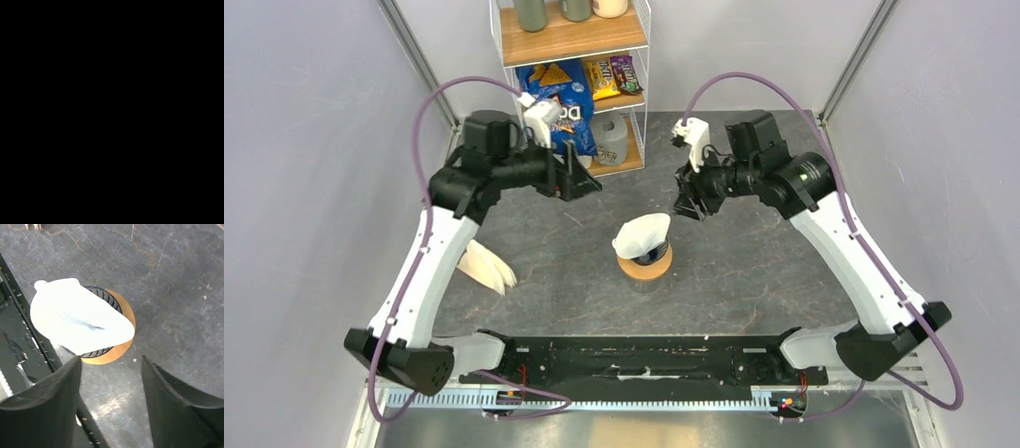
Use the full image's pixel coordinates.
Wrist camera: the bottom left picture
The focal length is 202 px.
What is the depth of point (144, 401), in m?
0.442
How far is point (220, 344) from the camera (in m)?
0.423
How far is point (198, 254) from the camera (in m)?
0.440
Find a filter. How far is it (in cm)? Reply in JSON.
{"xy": [81, 319], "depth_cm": 22.1}
